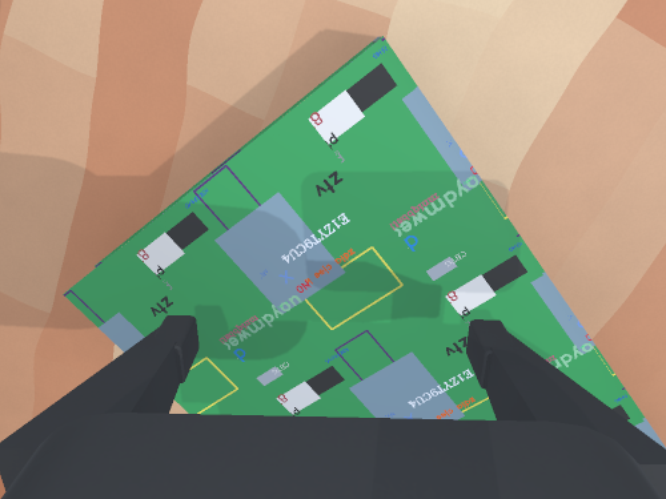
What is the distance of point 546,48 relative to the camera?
0.443 feet

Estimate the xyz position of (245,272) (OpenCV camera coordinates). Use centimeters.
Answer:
(-2.6, 0.7, 14.3)

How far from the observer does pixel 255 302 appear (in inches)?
5.79

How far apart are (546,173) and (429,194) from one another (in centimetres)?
4.5

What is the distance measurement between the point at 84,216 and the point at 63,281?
1.12 inches

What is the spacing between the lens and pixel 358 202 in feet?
0.437

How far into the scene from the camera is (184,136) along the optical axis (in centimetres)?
14.7

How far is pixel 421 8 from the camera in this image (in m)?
0.131

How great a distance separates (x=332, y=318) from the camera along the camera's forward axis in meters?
0.149

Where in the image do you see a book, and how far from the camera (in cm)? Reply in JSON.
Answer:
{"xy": [342, 268], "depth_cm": 14.2}

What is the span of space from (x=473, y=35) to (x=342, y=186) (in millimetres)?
58

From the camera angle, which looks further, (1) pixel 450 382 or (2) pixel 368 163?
(1) pixel 450 382

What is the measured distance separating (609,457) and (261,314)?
0.335 feet

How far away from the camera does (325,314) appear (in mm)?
148

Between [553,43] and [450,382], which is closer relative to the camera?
[553,43]

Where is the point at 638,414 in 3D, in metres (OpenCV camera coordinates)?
(0.099, 0.053, 0.161)

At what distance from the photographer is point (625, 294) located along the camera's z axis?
167 millimetres
